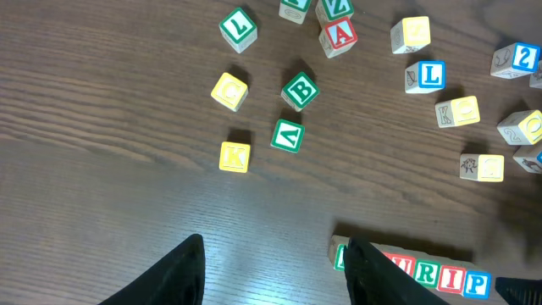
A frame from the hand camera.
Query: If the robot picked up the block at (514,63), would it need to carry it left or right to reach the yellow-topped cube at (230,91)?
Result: left
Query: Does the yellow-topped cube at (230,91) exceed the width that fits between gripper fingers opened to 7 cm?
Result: no
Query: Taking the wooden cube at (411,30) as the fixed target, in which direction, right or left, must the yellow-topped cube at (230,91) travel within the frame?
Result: right
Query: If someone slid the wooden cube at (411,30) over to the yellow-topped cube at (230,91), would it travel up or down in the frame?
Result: down
